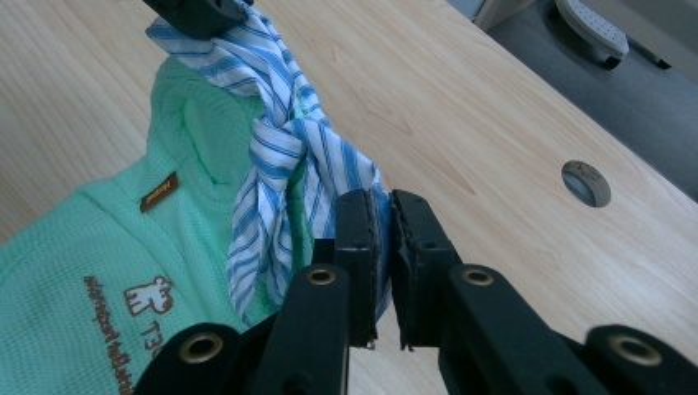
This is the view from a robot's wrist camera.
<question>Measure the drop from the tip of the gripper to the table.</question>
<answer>Approximately 5.0 in.</answer>
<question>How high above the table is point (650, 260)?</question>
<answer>Approximately 0.0 in.</answer>
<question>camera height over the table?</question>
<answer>Approximately 8.8 in.</answer>
